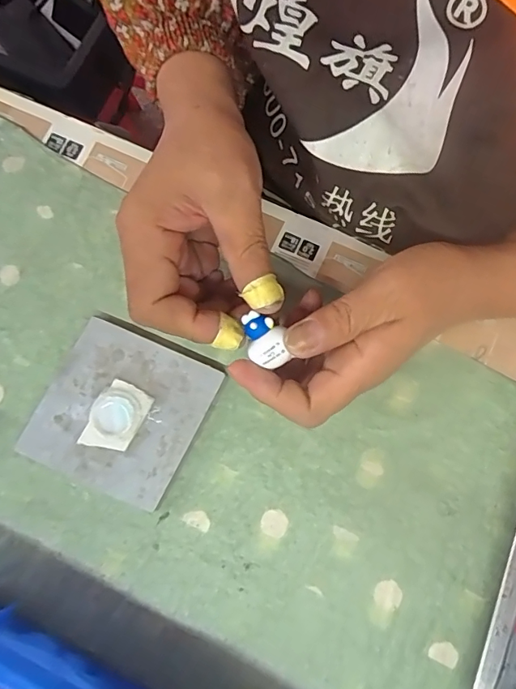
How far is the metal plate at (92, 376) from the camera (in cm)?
29.5
